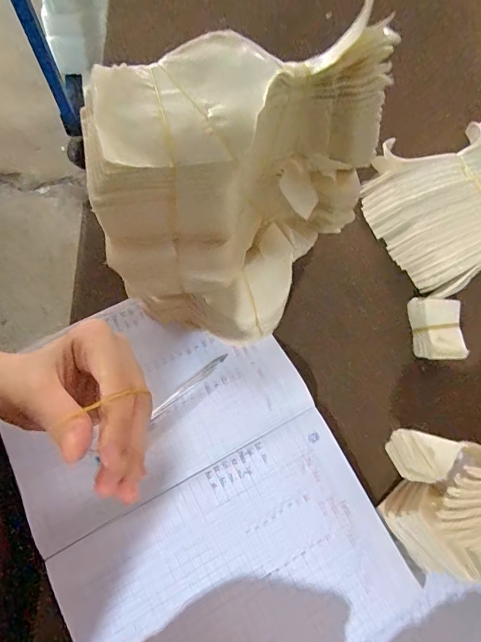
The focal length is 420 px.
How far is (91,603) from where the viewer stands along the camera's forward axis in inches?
12.45

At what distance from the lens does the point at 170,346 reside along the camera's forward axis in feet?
1.280

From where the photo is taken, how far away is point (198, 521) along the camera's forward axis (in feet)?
1.117

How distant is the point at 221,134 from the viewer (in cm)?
23.2

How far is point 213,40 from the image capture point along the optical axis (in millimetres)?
257

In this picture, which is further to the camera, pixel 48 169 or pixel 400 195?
pixel 48 169

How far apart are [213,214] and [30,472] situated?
10.44 inches

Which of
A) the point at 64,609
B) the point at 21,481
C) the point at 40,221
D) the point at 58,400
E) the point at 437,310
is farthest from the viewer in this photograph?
the point at 40,221

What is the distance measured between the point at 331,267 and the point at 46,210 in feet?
3.421

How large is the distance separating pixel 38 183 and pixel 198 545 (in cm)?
116.0

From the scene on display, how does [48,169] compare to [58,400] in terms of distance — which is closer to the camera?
[58,400]

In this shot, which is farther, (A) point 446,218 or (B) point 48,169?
(B) point 48,169

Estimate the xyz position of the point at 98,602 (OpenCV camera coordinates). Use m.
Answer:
(-0.108, 0.214, 0.316)

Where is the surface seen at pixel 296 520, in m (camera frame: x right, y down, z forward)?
(0.047, 0.166, 0.348)

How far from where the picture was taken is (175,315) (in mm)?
387

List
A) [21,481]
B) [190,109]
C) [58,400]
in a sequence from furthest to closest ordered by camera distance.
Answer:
[21,481] > [190,109] > [58,400]

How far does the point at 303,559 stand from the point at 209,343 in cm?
19.7

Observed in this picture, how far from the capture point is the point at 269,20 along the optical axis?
64.2 centimetres

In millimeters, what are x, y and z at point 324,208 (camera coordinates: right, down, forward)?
(71, -94, 351)

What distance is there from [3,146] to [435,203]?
1.202m

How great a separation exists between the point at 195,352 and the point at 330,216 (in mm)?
172

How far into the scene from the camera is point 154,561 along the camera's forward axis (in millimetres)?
328

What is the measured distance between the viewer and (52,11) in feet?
3.122
